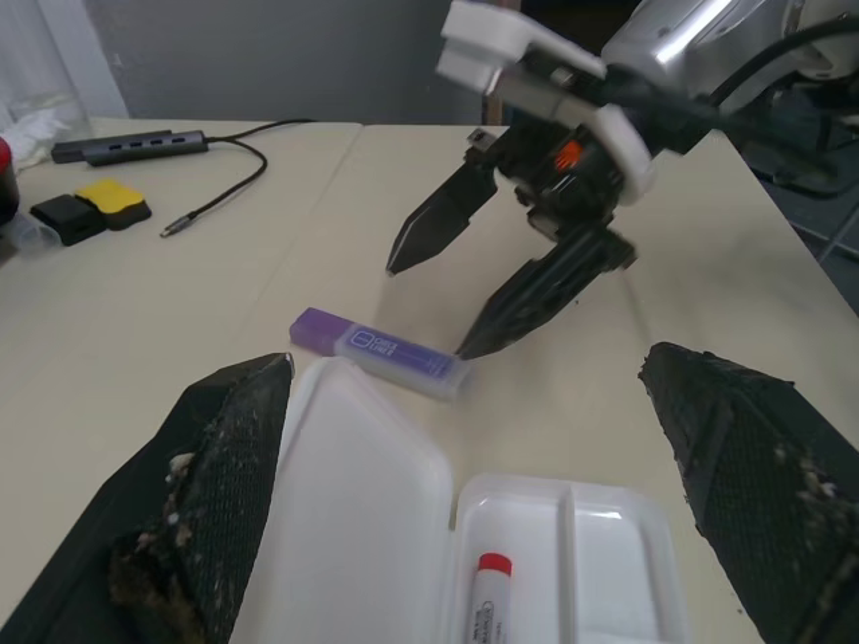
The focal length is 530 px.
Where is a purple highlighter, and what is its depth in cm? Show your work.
Position in the image: (431, 372)
Endpoints: (372, 371), (384, 335)
Size in pixels = sqrt((384 - 372)**2 + (371 - 335)**2) = 38 px
Physical size ~ 2.2 cm
Depth = focal length * physical size / size in pixels = 530 * 2.2 / 38 = 30.7 cm
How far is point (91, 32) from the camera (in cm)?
71.3
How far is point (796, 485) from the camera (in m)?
0.063
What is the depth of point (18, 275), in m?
0.404
